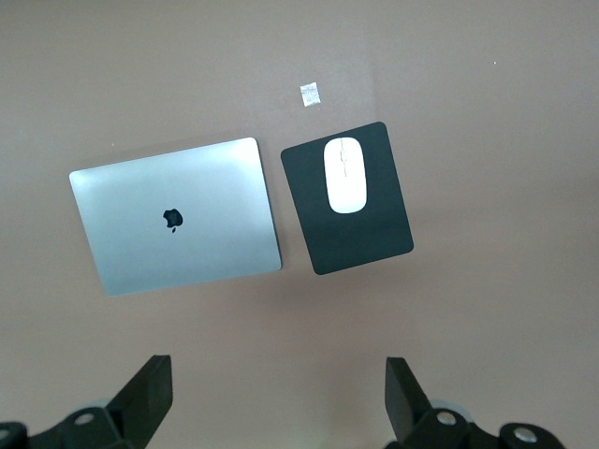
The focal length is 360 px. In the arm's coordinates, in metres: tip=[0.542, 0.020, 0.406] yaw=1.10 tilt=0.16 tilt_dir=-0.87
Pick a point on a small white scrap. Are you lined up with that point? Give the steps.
Small white scrap: at (311, 97)
Spot straight below the gripper: (312, 206)
Error right in the image ≈ -0.001 m
Error up in the image ≈ 0.161 m
Image right, in the arm's axes = (cos(yaw), sin(yaw)) = (cos(1.10), sin(1.10)) = (0.454, 0.891)
Image up, in the arm's axes = (-sin(yaw), cos(yaw)) = (-0.891, 0.454)
Move = error right · image right + error up · image up = -0.001 · (0.454, 0.891) + 0.161 · (-0.891, 0.454) = (-0.144, 0.072) m
Target = tip + move = (0.542, 0.020) + (-0.144, 0.072) = (0.398, 0.092) m
Length of the move = √((-0.144)² + 0.072²) = 0.161 m
Lined up (within 0.02 m)? 0.161 ≥ 0.02, so no
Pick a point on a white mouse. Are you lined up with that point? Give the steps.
White mouse: at (343, 158)
Spot straight below the gripper: (312, 206)
Error right in the image ≈ 0.047 m
Error up in the image ≈ 0.072 m
Image right, in the arm's axes = (cos(yaw), sin(yaw)) = (cos(1.10), sin(1.10)) = (0.454, 0.891)
Image up, in the arm's axes = (-sin(yaw), cos(yaw)) = (-0.891, 0.454)
Move = error right · image right + error up · image up = 0.047 · (0.454, 0.891) + 0.072 · (-0.891, 0.454) = (-0.043, 0.075) m
Target = tip + move = (0.542, 0.020) + (-0.043, 0.075) = (0.499, 0.095) m
Length of the move = √((-0.043)² + 0.075²) = 0.086 m
Lined up (within 0.02 m)? 0.086 ≥ 0.02, so no
